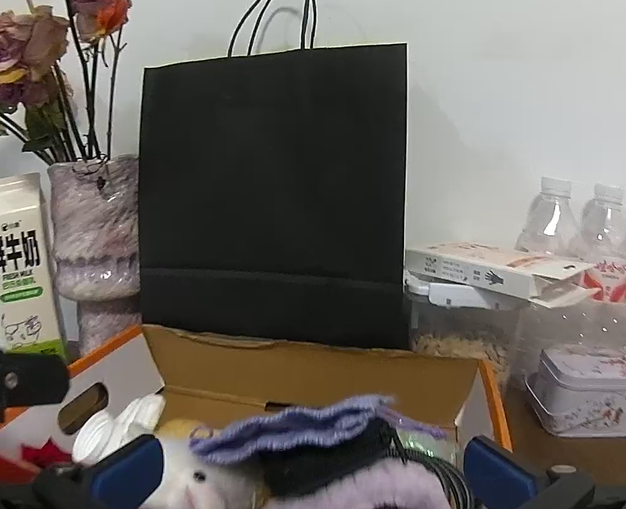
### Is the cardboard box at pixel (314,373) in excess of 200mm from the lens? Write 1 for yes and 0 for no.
1

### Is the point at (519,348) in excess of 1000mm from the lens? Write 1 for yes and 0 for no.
0

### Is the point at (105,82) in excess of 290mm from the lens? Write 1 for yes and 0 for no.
1

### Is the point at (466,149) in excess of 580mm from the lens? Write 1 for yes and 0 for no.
0

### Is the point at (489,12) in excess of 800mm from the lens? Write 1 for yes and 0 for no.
0

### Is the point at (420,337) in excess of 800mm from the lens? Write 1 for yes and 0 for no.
0

